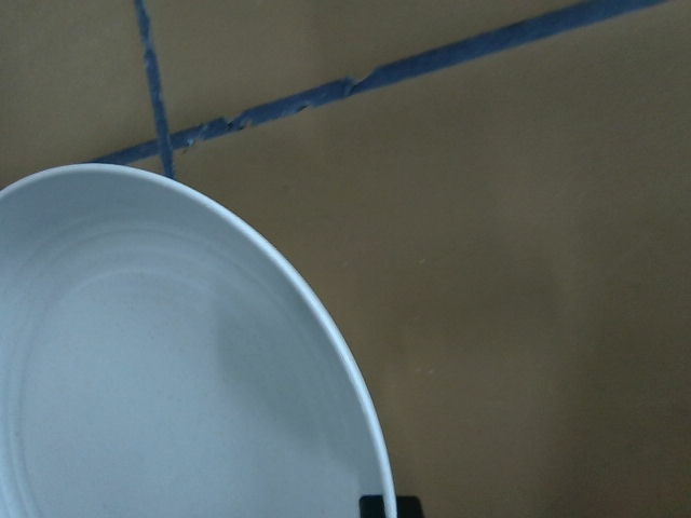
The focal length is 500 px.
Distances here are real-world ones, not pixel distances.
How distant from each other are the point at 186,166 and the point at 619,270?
23.0 cm

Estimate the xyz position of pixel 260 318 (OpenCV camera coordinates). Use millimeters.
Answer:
(-30, 22, 177)

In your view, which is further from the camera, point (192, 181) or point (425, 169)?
point (192, 181)

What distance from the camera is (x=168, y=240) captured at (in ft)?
0.603

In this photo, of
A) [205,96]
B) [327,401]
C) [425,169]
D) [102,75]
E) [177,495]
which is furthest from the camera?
[102,75]

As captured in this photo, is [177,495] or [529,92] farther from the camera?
[529,92]

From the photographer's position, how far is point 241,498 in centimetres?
17.9

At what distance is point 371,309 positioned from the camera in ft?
0.809

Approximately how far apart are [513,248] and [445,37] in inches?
3.93

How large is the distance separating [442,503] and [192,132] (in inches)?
9.36

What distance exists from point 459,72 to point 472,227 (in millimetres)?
69

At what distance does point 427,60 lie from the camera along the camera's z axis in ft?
0.751

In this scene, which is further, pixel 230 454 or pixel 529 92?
pixel 529 92

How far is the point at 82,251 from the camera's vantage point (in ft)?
0.640

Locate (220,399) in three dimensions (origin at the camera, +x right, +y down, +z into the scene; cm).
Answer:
(-4.6, 5.2, 18.3)

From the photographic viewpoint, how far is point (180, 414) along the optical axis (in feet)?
0.618

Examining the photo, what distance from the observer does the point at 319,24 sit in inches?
9.85

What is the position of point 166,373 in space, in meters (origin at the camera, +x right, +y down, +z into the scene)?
(-0.069, 0.045, 0.191)

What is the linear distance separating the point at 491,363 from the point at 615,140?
0.106 meters

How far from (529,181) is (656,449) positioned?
4.71 inches

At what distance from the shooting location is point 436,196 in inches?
9.08

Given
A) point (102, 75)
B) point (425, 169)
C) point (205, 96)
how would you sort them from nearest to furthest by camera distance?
1. point (425, 169)
2. point (205, 96)
3. point (102, 75)

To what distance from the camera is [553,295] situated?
0.212 meters
